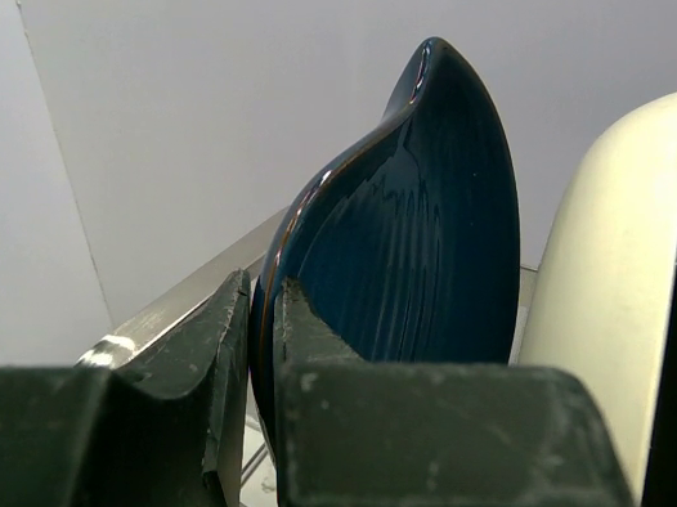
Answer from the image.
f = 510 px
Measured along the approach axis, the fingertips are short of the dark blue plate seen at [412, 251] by 1.1 inches.
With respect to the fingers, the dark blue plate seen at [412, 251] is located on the right.
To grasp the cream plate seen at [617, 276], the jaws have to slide right.
